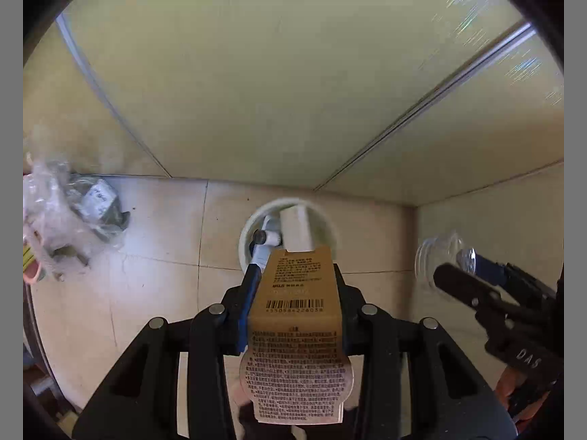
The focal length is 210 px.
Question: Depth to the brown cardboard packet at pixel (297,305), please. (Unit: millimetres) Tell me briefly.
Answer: Around 82 mm.

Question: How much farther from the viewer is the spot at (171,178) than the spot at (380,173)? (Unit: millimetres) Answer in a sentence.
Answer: The spot at (171,178) sits 66 mm further back.

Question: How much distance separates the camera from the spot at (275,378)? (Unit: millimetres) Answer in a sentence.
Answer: It's roughly 67 mm from the lens.

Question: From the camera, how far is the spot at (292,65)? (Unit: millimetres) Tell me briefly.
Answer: Roughly 150 mm from the viewpoint.

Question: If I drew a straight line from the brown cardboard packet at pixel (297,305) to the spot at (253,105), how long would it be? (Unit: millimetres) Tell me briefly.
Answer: Looks like 217 mm.

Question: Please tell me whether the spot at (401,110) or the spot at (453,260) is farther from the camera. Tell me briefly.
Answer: Looks like the spot at (453,260).

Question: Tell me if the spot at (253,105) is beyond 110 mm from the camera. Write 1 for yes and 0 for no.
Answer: 1

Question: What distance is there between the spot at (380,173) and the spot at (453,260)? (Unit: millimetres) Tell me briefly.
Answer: approx 291 mm

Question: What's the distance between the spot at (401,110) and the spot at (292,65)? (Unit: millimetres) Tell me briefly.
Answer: ~131 mm

